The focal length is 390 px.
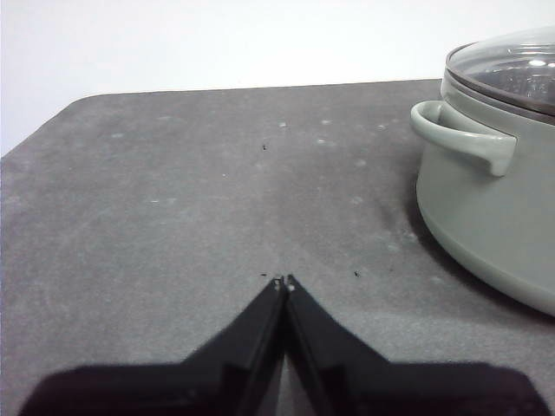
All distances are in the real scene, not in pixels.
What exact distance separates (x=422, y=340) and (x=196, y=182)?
0.291 meters

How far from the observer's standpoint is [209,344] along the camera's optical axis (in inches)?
3.40

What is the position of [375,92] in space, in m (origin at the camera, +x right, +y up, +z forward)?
(0.165, 0.209, 0.707)

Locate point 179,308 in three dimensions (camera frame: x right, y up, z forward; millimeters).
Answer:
(-75, -72, 283)

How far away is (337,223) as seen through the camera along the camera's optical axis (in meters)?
0.369

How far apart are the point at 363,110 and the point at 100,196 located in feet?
1.345

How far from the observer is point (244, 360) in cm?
7.9

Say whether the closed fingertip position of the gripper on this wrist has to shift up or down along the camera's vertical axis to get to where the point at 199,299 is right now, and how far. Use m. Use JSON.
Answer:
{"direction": "down", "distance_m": 0.040}

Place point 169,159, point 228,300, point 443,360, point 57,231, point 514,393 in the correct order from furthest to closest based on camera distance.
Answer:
point 169,159
point 57,231
point 228,300
point 443,360
point 514,393

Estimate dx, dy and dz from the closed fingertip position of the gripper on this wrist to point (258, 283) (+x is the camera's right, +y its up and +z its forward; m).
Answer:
(-0.019, -0.031, 0.170)

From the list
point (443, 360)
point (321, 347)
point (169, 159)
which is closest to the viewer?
point (321, 347)

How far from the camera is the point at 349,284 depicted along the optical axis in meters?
0.300

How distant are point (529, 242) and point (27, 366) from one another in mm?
316

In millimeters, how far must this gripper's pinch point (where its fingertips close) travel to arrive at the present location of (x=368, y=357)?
56

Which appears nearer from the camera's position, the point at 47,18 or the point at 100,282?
the point at 100,282

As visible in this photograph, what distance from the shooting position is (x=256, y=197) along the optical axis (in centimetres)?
41.3

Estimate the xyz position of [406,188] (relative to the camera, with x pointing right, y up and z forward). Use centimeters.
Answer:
(13.0, 2.1, 41.8)

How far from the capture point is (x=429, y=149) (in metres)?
0.305

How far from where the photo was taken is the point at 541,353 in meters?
0.241

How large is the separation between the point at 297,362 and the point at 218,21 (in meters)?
0.708

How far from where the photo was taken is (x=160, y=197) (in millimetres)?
418

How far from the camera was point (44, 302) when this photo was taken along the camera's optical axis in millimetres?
293

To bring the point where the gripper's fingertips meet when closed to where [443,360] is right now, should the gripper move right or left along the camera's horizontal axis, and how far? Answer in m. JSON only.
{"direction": "right", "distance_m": 0.097}

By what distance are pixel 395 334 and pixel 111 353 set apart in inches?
7.26

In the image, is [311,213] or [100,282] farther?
[311,213]

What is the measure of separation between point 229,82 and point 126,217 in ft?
1.460
